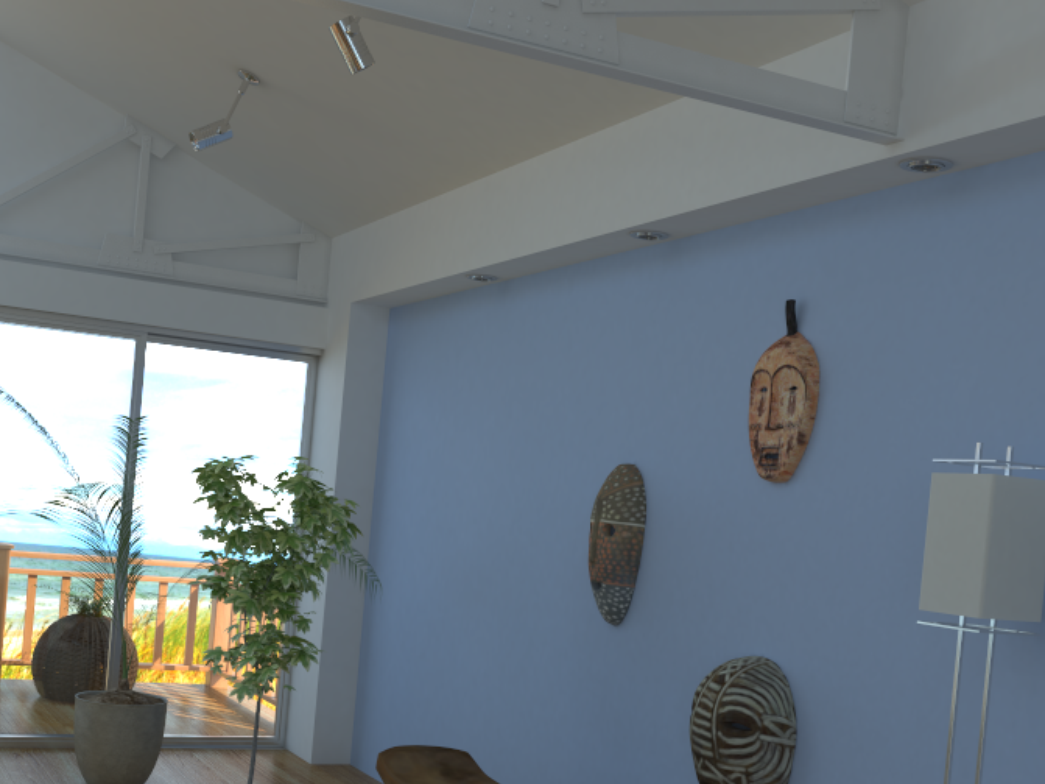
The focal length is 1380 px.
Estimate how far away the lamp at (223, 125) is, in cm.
536.1
